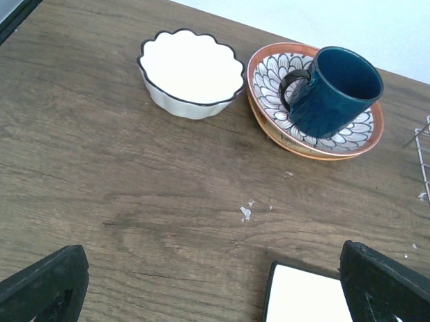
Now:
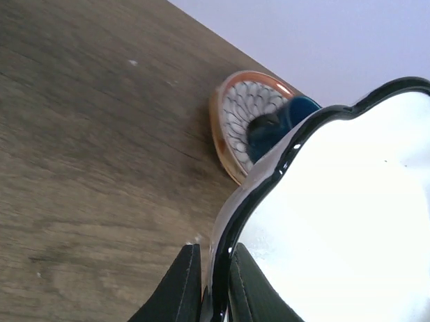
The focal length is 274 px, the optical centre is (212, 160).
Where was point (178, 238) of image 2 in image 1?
[230, 204]
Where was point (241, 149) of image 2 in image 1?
[281, 117]
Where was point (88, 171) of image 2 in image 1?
[142, 153]
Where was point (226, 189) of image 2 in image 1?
[275, 157]
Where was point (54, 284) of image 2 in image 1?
[124, 243]
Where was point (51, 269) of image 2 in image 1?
[120, 232]
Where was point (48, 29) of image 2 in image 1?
[100, 52]
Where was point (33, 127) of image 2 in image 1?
[97, 125]
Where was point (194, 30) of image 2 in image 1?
[223, 26]
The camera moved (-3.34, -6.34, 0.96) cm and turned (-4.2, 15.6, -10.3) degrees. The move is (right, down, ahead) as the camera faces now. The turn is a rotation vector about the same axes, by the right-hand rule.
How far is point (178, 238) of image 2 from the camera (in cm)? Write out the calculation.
Same point in image 1: (230, 204)
Lens distortion: small
Without the rotation = (230, 204) rotated by (4.2, -15.6, 10.3) degrees = (149, 180)
Disparity in y = 180 − 238 = -58 px
Pixels from centre = 180 − 160 = 20 px
Depth = (focal length × move down − pixels from centre × move ahead) / disparity = (274 × (-6.34) − 20 × 0.96) / (-58) = (-1737.16 − 19.2) / (-58) = -1756.36 / (-58) = 30.3 cm
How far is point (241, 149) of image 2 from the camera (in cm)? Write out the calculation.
Same point in image 1: (281, 117)
Lens distortion: small
Without the rotation = (281, 117) rotated by (4.2, -15.6, 10.3) degrees = (214, 104)
Disparity in y = 104 − 149 = -45 px
Pixels from centre = 104 − 160 = -56 px
Depth = (focal length × move down − pixels from centre × move ahead) / disparity = (274 × (-6.34) − (-56) × 0.96) / (-45) = (-1737.16 − (-53.76)) / (-45) = -1683.4 / (-45) = 37.4 cm
